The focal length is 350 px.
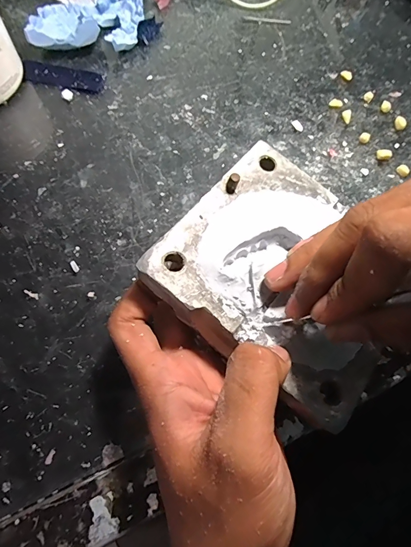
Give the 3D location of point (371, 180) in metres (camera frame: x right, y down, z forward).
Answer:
(0.130, -0.073, 0.275)

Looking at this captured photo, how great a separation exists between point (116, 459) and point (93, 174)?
199 millimetres

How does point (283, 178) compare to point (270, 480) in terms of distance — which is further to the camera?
point (283, 178)

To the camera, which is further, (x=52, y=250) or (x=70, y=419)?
(x=52, y=250)

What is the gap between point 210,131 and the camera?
29.2cm

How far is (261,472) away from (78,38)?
0.359m

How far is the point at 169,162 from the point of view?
27.7cm

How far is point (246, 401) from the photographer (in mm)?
131

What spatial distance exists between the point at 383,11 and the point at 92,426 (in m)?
0.471

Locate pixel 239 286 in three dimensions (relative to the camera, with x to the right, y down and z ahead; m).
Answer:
(0.017, 0.006, 0.176)

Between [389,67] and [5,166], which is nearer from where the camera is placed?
[5,166]

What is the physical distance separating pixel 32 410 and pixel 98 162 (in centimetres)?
18.3

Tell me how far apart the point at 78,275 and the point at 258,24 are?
0.309 meters

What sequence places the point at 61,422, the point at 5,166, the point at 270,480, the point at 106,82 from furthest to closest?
the point at 106,82 → the point at 5,166 → the point at 61,422 → the point at 270,480

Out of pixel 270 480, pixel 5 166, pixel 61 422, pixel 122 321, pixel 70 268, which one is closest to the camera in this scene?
pixel 270 480

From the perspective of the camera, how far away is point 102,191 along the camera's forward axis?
264 millimetres

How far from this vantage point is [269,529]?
4.95 inches

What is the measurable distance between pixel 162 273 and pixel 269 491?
0.102 m

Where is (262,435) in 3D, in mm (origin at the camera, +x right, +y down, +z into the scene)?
(21, 59, 128)

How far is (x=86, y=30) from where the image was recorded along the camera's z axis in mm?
308

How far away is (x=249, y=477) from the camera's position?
123 millimetres

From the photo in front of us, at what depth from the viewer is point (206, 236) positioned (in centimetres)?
18.5

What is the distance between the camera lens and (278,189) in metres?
0.206
